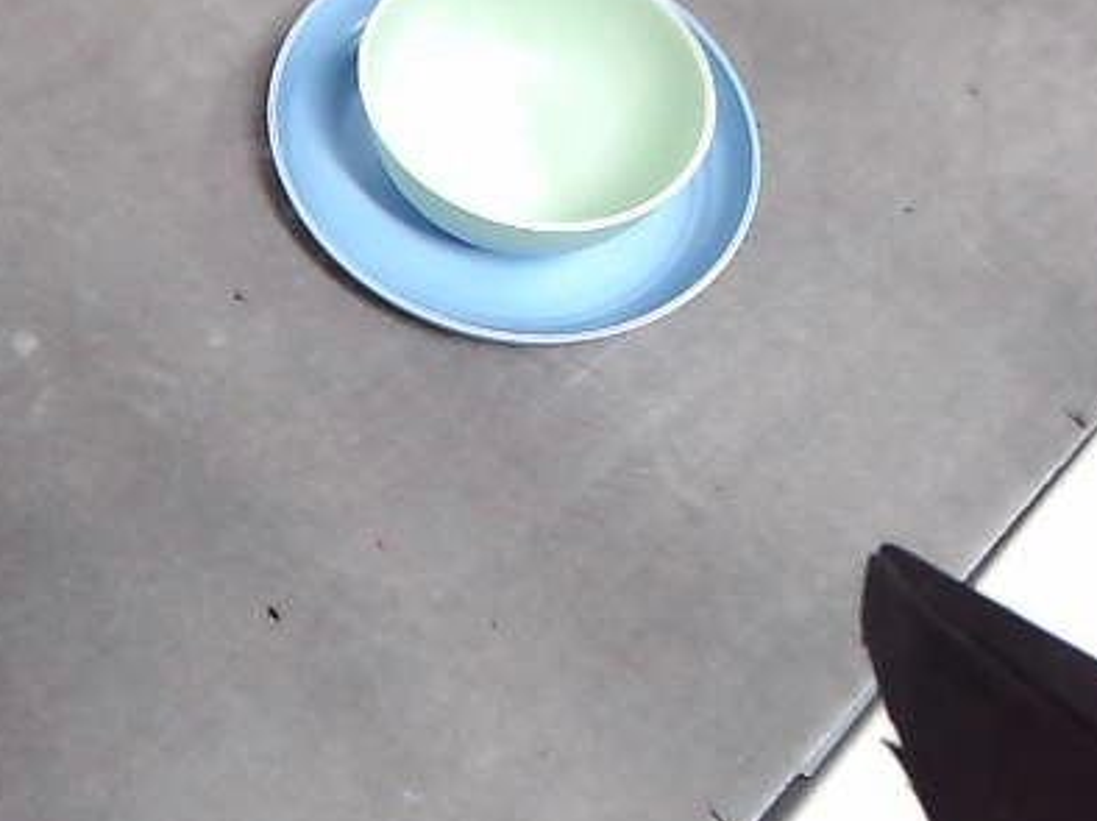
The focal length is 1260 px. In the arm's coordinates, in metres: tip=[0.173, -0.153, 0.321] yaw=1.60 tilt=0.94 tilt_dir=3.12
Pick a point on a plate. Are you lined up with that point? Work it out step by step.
Plate: pixel (324, 157)
Spot straight below the gripper: below the image
Gap right in the image ≈ -0.013 m
Gap up in the image ≈ 0.281 m
Image right, in the arm's axes = (cos(yaw), sin(yaw)) = (cos(1.60), sin(1.60)) = (-0.029, 1.000)
Image up, in the arm's axes = (-sin(yaw), cos(yaw)) = (-1.000, -0.029)
Move = gap right × image right + gap up × image up = -0.013 × (-0.029, 1.000) + 0.281 × (-1.000, -0.029) = (-0.281, -0.021) m
New position = tip + move = (0.173, -0.153) + (-0.281, -0.021) = (-0.108, -0.174) m
Length of the move = √((-0.281)² + (-0.021)²) = 0.282 m
Lined up (within 0.02 m)? 0.282 ≥ 0.02, so no
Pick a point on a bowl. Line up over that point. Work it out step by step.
Bowl: pixel (533, 90)
Spot straight below the gripper: below the image
Gap right in the image ≈ 0.076 m
Gap up in the image ≈ 0.331 m
Image right, in the arm's axes = (cos(yaw), sin(yaw)) = (cos(1.60), sin(1.60)) = (-0.029, 1.000)
Image up, in the arm's axes = (-sin(yaw), cos(yaw)) = (-1.000, -0.029)
Move = gap right × image right + gap up × image up = 0.076 × (-0.029, 1.000) + 0.331 × (-1.000, -0.029) = (-0.333, 0.066) m
New position = tip + move = (0.173, -0.153) + (-0.333, 0.066) = (-0.160, -0.087) m
Length of the move = √((-0.333)² + 0.066²) = 0.339 m
Lined up to begin with (within 0.02 m)? 0.339 ≥ 0.02, so no
